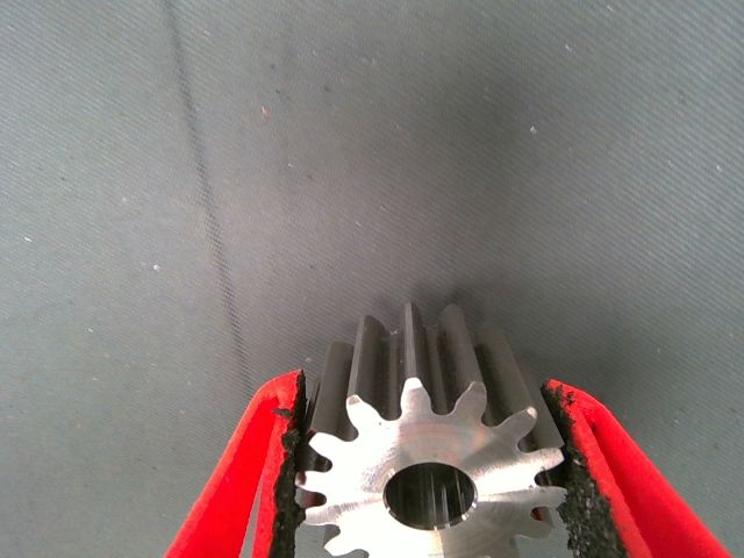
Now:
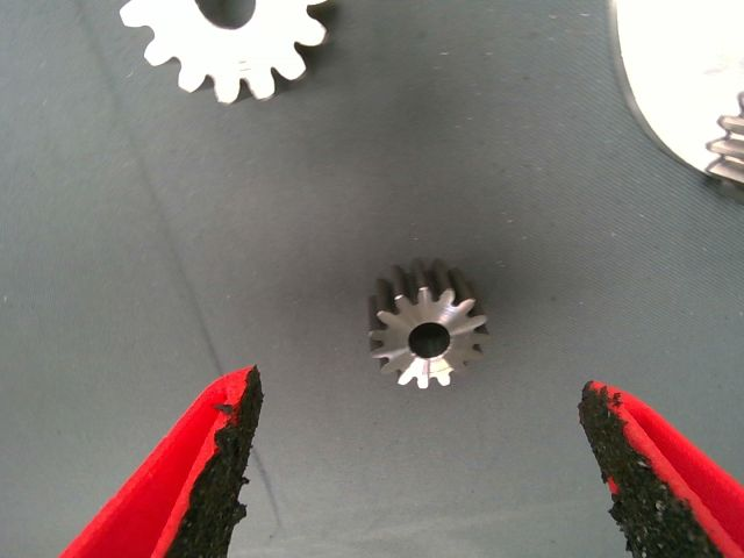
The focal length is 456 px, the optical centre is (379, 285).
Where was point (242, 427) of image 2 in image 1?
on the gripper
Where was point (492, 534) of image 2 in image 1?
out of view
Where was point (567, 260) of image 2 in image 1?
out of view
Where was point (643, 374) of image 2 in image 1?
out of view
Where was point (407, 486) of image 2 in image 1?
out of view
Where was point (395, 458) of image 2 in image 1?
out of view
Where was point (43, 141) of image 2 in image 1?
[171, 443]
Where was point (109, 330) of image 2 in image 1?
out of view
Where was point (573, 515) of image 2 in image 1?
out of view
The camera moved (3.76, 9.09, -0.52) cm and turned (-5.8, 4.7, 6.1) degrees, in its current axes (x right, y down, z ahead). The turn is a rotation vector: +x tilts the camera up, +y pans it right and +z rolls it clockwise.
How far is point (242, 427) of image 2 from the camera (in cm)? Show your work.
In image 1: it moves with the camera, so can't triangulate
Depth by eye ≈ 8.3 cm
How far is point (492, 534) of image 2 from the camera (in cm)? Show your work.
In image 1: out of view, so can't triangulate
Depth by eye ≈ 25.3 cm
